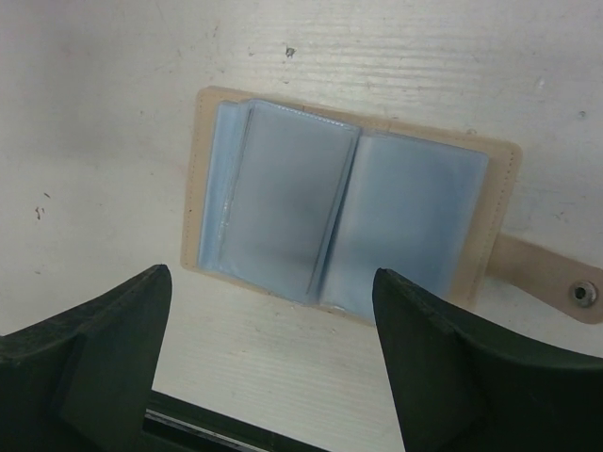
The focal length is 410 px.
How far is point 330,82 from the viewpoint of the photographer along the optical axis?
0.658ft

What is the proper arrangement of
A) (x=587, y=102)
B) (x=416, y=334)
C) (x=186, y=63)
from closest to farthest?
1. (x=416, y=334)
2. (x=587, y=102)
3. (x=186, y=63)

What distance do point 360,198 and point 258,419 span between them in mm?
157

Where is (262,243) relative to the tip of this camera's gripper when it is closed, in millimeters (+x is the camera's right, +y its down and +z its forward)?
(-10, -8, 73)

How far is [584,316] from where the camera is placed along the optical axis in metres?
0.194

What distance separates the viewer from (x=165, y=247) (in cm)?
24.7

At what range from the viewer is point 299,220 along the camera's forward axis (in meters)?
0.211

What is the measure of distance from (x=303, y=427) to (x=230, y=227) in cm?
13.1

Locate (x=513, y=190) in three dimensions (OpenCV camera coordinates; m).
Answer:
(0.096, -0.016, 0.191)

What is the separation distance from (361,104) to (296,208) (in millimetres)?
60

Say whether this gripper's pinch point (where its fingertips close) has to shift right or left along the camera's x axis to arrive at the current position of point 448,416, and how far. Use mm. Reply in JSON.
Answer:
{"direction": "right", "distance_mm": 42}

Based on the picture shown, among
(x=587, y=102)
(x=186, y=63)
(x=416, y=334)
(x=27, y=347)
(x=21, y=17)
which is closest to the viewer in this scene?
(x=27, y=347)

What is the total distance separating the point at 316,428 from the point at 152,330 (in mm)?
163

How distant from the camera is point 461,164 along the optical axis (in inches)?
7.56

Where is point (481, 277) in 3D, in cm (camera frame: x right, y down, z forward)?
(8.7, 2.5, 20.3)

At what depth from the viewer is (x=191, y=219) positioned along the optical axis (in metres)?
0.238

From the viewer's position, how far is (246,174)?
0.709ft

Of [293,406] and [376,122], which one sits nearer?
[376,122]

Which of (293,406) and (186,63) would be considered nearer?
(186,63)

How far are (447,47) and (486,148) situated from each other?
48mm

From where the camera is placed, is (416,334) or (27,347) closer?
(27,347)

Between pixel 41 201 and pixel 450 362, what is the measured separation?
0.908ft

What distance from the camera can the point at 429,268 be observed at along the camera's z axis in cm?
20.2

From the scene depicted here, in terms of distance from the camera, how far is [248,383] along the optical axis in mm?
253

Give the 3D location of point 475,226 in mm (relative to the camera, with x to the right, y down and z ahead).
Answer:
(82, 0, 198)

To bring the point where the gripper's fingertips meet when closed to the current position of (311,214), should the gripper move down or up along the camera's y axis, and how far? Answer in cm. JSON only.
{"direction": "up", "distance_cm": 2.4}

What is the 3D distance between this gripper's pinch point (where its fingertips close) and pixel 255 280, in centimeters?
7.9
